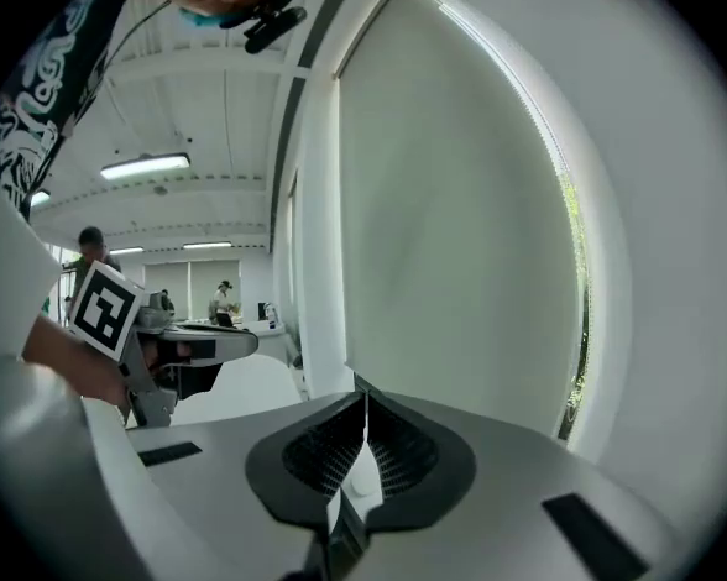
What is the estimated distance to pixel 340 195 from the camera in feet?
3.028

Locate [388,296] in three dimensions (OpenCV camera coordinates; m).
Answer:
(0.083, 0.018, 0.606)

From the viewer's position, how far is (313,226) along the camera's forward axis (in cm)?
88.5

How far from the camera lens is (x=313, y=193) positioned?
887 mm

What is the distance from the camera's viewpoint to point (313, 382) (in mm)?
865

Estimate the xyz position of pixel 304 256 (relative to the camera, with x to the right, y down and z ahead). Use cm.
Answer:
(-28.3, -16.5, 87.0)

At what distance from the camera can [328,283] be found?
35.52 inches

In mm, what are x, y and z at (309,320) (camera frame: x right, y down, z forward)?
(-259, 145, 870)

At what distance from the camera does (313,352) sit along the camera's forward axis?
0.871 meters

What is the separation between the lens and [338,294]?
3.004ft

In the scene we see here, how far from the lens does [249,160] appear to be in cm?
222.1

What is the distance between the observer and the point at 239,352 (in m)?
0.210
